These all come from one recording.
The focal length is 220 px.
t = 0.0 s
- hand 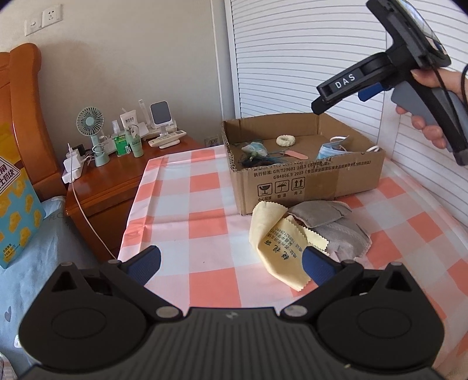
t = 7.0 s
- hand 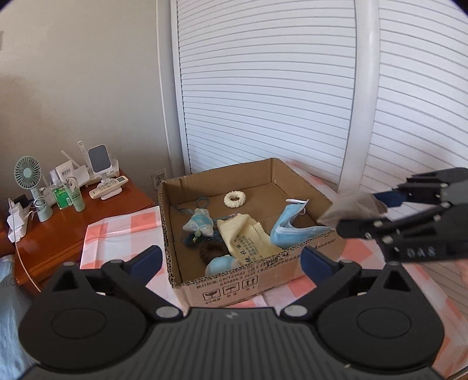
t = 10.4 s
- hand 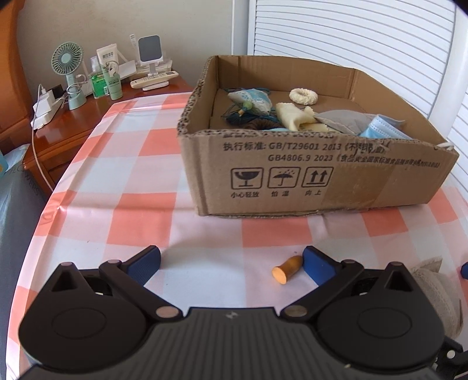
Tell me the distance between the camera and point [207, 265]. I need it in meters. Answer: 0.15
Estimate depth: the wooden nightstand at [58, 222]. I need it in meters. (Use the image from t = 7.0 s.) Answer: 0.50
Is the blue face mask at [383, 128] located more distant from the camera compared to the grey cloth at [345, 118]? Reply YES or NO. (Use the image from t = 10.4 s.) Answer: NO
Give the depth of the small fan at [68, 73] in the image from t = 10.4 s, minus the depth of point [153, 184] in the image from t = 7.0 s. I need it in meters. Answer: -0.61
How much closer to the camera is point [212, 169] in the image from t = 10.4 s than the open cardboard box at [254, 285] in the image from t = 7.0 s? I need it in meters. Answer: 0.12
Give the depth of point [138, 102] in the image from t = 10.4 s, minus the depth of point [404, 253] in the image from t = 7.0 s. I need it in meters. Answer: 0.22
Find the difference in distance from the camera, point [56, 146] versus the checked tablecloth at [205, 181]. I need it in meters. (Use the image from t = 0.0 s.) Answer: 0.28
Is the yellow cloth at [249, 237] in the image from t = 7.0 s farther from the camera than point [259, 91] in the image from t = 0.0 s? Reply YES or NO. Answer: NO
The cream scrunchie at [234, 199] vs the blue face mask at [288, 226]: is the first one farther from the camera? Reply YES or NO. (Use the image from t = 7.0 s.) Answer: YES
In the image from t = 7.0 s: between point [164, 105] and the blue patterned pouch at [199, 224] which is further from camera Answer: point [164, 105]
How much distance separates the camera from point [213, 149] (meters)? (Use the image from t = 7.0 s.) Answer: 0.87
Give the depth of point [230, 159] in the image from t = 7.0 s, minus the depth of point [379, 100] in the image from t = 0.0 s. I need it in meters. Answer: 0.37
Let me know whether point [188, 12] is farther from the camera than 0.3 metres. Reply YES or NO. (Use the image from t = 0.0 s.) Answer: YES
